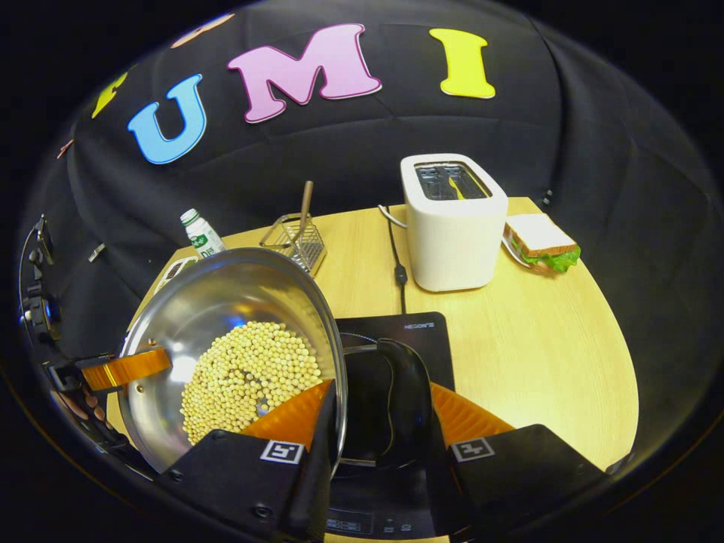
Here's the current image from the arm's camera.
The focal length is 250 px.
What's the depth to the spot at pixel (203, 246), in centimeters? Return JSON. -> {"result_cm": 44}
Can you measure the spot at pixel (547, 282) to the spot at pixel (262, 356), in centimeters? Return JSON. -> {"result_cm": 42}
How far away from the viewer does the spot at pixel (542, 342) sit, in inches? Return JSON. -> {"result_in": 10}
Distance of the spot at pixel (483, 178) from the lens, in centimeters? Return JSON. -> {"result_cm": 29}
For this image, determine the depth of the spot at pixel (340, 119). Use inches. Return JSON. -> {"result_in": 21}
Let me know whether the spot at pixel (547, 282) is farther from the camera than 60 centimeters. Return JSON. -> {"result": false}
